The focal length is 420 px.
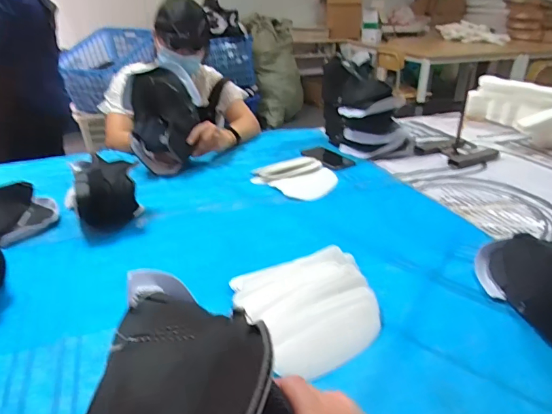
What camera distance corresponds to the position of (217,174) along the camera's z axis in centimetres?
104.1

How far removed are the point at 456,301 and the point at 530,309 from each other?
0.094 metres

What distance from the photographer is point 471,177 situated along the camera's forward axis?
3.246 feet

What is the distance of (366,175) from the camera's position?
3.361 ft

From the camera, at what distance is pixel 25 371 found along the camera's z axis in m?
0.512

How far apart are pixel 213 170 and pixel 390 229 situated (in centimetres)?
48.1

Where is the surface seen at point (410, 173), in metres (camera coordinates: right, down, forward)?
(0.325, -0.079, 1.007)

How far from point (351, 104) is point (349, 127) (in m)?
0.063

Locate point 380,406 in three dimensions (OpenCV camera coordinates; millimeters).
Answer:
(117, 223, 468)

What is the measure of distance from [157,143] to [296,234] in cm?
46.2

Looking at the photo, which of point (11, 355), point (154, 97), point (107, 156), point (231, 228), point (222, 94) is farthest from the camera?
point (222, 94)

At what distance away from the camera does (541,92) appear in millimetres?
1189

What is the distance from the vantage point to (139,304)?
35.5 centimetres

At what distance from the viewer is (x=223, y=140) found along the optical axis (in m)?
1.146

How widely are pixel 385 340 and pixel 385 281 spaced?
125 millimetres

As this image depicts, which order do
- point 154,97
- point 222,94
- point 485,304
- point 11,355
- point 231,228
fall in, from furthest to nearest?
point 222,94
point 154,97
point 231,228
point 485,304
point 11,355

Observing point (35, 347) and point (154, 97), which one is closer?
point (35, 347)

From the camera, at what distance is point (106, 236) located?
0.791m

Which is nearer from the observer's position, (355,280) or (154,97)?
(355,280)

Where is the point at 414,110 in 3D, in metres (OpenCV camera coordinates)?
(0.883, -0.614, 2.675)

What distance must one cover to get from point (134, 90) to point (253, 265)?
2.012 feet

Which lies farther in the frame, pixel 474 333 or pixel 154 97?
pixel 154 97

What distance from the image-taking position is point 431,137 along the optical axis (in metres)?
1.230
